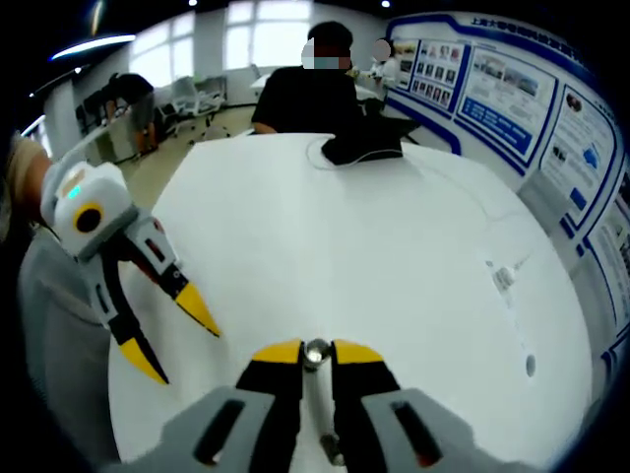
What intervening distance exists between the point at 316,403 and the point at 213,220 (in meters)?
0.28

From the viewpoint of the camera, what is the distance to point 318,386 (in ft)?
0.53

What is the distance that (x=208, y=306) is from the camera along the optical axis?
0.20 m

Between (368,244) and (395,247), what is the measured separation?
40mm

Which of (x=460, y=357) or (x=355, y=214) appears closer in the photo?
(x=460, y=357)

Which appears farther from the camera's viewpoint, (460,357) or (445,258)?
(445,258)

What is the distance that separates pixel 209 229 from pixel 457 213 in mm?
465

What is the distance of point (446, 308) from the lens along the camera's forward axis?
0.22 metres

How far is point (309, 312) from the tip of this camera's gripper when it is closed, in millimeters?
86

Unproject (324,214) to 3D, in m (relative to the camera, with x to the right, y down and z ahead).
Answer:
(0.009, -0.044, 0.312)

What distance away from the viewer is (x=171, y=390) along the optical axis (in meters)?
0.13

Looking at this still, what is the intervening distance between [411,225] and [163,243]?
1.111ft

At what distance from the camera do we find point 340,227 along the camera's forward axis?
29.7cm

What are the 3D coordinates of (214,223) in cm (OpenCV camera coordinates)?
(-15.4, -3.0, 27.9)

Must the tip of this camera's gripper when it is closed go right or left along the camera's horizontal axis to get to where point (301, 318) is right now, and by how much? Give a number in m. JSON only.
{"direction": "left", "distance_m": 0.021}

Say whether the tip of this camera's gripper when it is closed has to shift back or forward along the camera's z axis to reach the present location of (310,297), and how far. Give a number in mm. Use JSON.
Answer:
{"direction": "forward", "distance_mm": 96}

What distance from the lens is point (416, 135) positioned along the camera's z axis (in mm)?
2680

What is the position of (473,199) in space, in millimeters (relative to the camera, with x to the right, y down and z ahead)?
(409, -116, 425)

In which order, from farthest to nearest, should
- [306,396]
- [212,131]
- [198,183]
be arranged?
[212,131]
[198,183]
[306,396]

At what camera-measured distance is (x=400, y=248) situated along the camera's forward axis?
0.28 m

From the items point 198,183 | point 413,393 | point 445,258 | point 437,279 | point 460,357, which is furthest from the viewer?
point 198,183

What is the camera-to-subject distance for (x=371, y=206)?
338 millimetres

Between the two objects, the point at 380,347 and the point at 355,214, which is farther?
the point at 355,214

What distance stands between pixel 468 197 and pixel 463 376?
43.5 centimetres

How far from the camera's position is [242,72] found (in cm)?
290.0

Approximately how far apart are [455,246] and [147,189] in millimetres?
2563

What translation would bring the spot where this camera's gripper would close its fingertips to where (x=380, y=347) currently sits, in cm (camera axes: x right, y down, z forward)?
(6.0, 4.6, 6.4)
